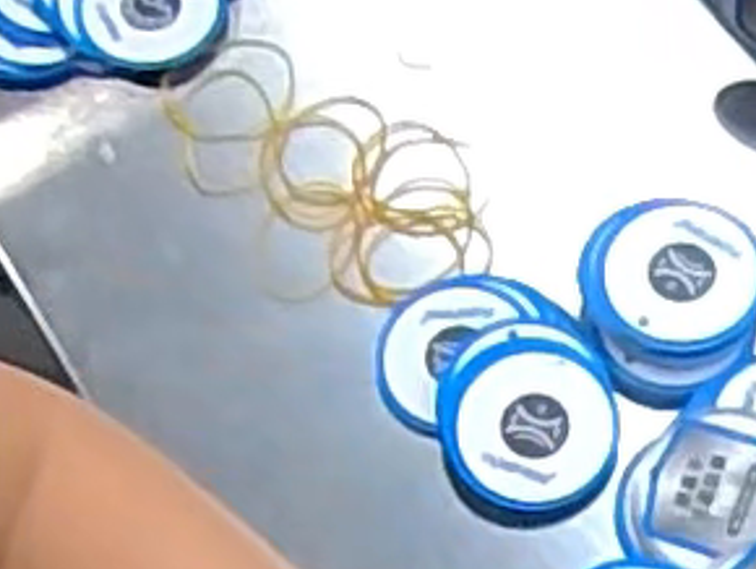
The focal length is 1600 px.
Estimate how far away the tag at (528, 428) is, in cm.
46.9
